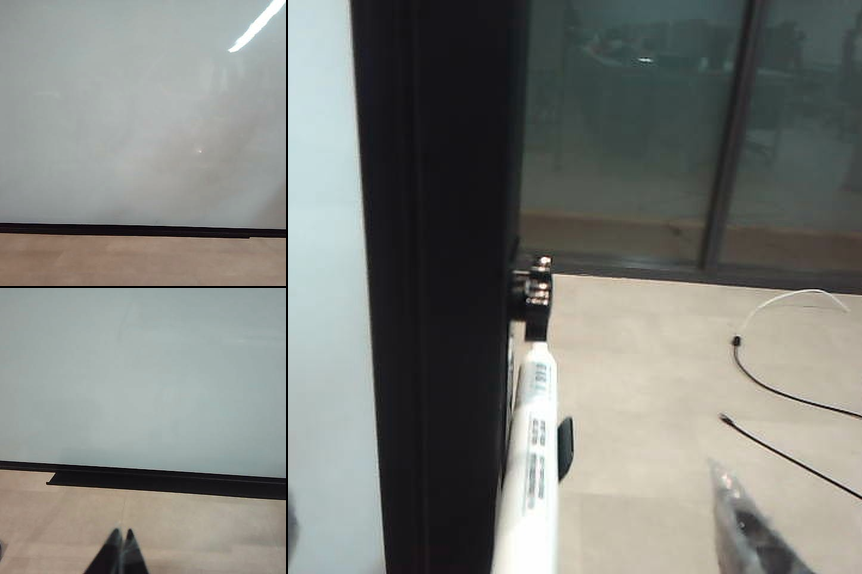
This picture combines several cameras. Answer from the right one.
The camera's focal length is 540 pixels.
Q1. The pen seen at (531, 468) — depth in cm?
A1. 14.6 centimetres

